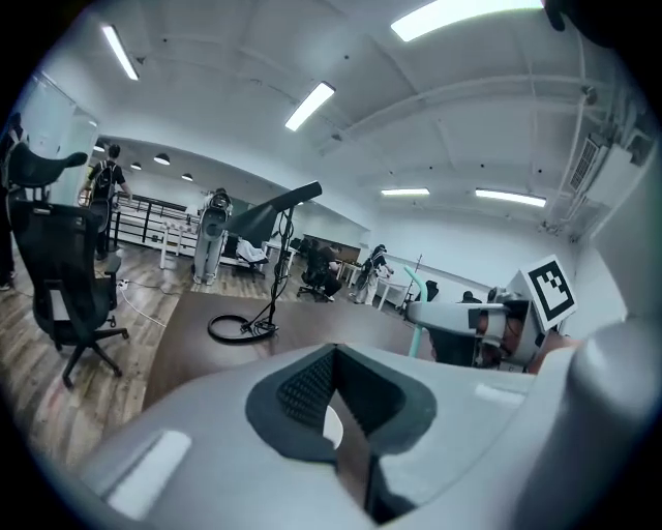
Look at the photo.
- Which is the more faraway one, pixel x=471, y=197 or pixel x=352, y=289?
- Pixel x=352, y=289.
- What's the camera depth reading for pixel x=424, y=226? (Unit: m)
- 3.90 meters.
- Compute the depth of pixel x=253, y=261 in camera coordinates. (Unit: m)
- 2.74 meters.
- Quick one: depth of pixel x=385, y=272? (Unit: m)
- 3.97 meters.
- Depth of pixel x=467, y=265 from the viewer? (Unit: m)
- 2.97 meters.
- For this image, determine the depth of pixel x=268, y=229. (Unit: m)
- 0.41 meters.
